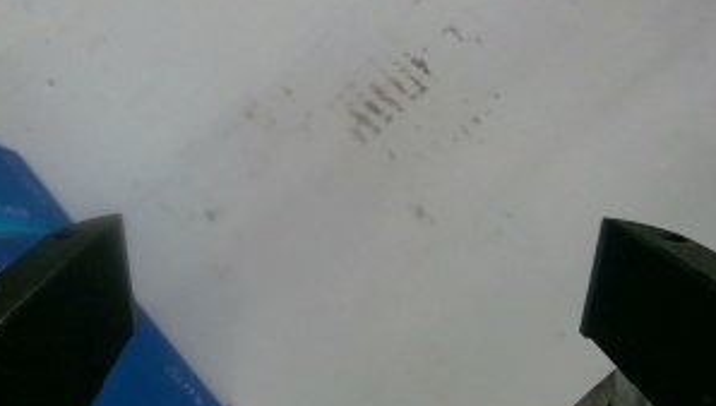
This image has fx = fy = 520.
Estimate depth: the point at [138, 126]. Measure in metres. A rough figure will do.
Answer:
0.36 m
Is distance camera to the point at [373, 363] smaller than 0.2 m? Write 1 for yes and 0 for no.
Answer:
0
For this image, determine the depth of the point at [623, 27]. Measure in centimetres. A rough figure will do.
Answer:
38 cm
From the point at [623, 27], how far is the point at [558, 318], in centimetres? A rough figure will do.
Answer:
21 cm
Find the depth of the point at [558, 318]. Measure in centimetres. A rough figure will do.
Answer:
36 cm
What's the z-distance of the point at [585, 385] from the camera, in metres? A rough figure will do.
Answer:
0.36 m
